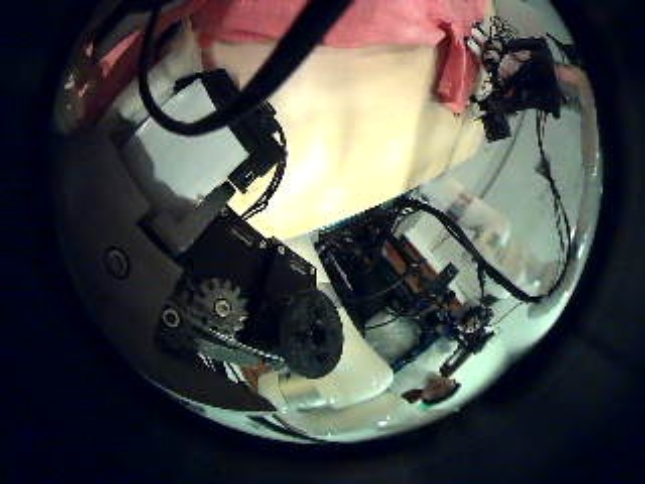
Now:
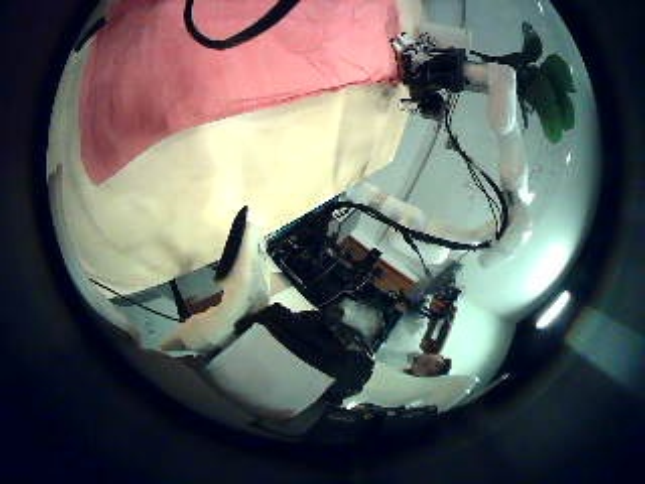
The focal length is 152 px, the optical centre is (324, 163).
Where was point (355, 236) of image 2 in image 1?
[410, 237]
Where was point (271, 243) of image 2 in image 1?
[324, 234]
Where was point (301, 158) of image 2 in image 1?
[387, 118]
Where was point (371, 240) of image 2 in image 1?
[426, 245]
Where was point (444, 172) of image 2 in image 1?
[524, 175]
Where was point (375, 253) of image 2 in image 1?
[452, 271]
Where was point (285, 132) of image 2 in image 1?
[368, 63]
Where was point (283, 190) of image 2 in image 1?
[353, 167]
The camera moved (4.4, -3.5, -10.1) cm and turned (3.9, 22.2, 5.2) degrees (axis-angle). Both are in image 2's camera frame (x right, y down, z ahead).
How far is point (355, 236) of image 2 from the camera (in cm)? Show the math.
In image 1: (410, 237)
Lens distortion: too large to triangulate
Depth by eye ~ 171.8 cm
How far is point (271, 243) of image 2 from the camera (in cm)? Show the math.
In image 1: (324, 234)
Lens distortion: too large to triangulate
Depth by eye ~ 42.2 cm
